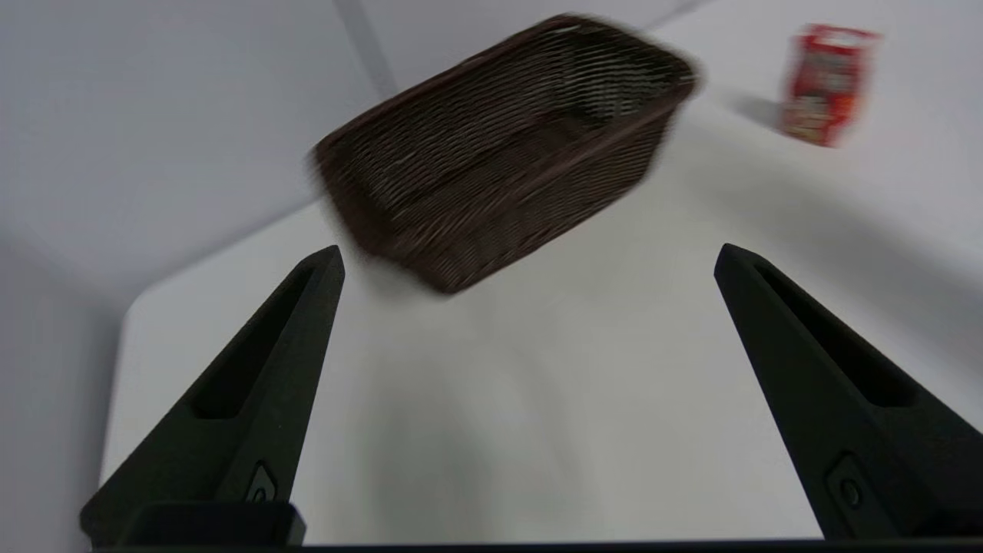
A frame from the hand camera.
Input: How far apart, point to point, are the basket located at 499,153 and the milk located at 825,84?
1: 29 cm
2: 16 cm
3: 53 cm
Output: 1
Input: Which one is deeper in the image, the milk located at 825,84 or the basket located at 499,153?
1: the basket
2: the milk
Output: 1
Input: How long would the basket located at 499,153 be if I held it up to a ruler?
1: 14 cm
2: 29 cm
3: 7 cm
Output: 2
